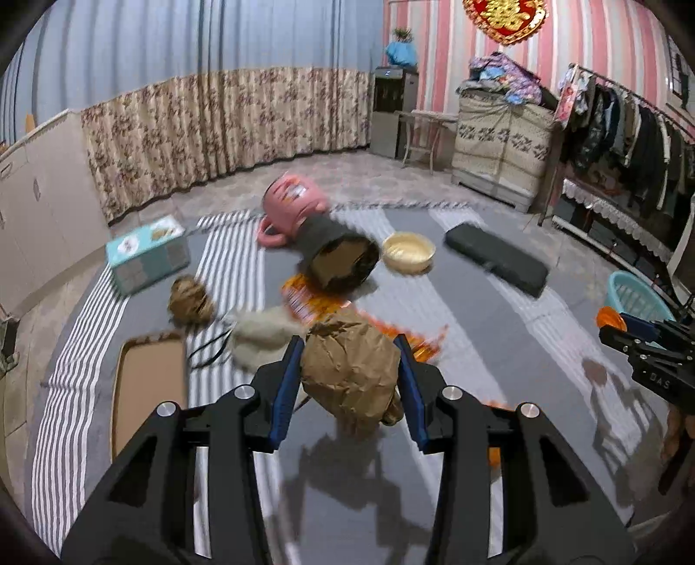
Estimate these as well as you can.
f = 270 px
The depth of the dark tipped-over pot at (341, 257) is 262 mm.
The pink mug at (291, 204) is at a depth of 311 mm.
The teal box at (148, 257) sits 254 mm from the camera.
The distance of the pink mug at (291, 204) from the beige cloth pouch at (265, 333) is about 174 mm.
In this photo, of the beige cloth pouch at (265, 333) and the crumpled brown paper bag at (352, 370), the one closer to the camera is the crumpled brown paper bag.
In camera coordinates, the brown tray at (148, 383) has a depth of 165 mm.
